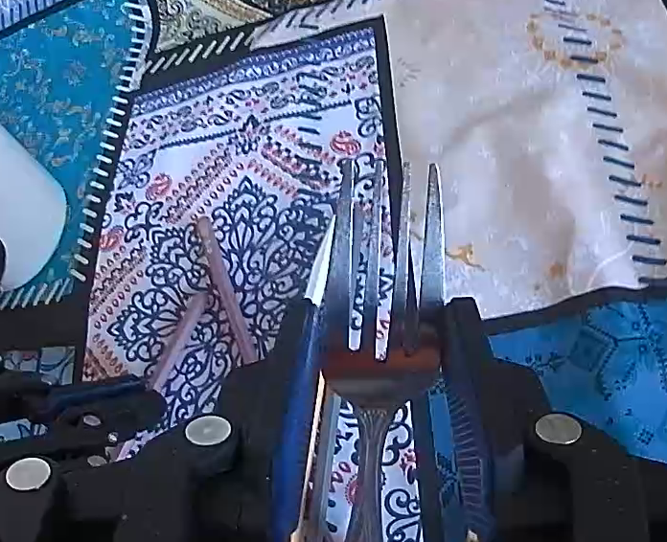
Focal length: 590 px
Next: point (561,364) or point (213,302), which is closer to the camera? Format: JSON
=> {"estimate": "point (561,364)"}
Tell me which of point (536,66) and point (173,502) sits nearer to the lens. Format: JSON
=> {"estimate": "point (173,502)"}
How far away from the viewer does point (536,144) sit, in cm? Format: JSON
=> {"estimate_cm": 25.1}
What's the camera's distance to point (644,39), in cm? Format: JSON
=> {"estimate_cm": 25.6}
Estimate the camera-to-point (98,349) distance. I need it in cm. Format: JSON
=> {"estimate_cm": 28.3}
